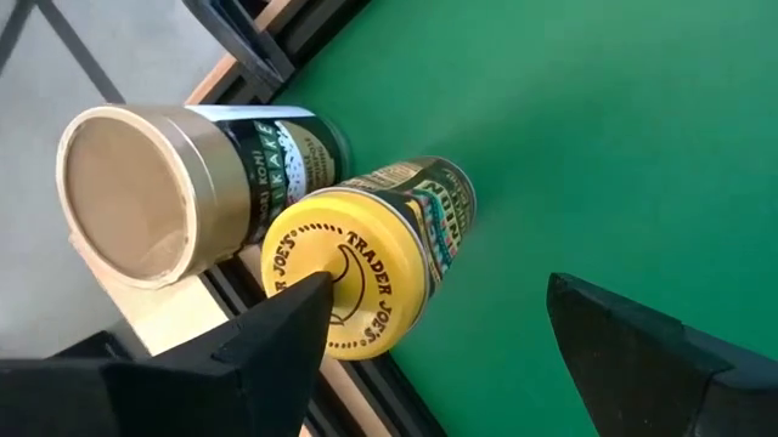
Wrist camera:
Up or down relative to the camera picture to get the arm pointing at the yellow cap @ <353, 273>? up
the depth at the tan cap @ <128, 193>? Answer in centimeters. Number only. 11.4
How far apart sideways are the gripper tips and the yellow cap @ <353, 273>, and in what direction? Answer in centimeters. left 2.0
